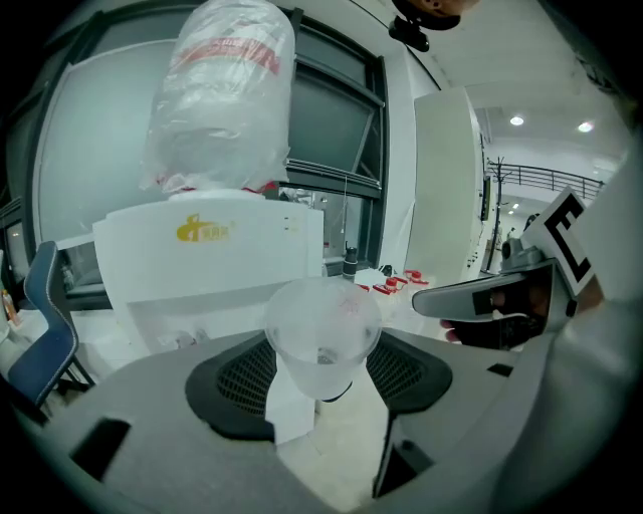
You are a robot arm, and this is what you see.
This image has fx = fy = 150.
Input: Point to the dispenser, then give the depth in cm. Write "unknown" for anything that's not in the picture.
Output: column 211, row 256, 14.2 centimeters
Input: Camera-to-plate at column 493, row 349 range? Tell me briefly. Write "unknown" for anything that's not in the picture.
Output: unknown
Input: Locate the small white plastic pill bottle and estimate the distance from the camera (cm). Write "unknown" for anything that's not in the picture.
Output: unknown
